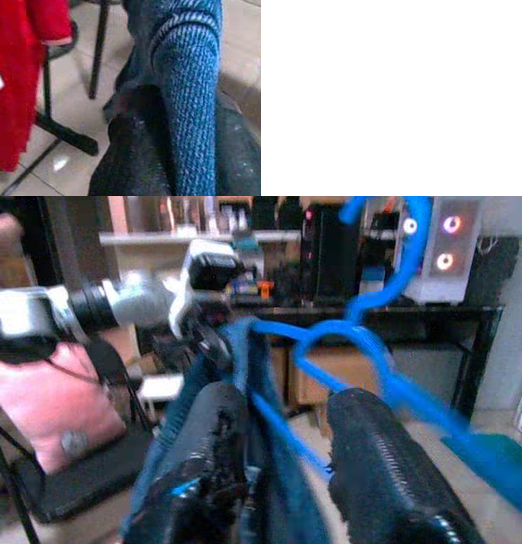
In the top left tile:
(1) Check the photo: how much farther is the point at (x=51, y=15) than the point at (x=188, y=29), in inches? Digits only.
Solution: 24.2
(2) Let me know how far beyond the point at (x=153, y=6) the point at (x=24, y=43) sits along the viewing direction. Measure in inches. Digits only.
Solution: 23.9
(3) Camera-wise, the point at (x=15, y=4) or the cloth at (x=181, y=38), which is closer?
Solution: cloth at (x=181, y=38)
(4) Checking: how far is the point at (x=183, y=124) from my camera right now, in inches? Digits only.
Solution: 2.5
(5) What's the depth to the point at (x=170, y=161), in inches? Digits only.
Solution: 2.4
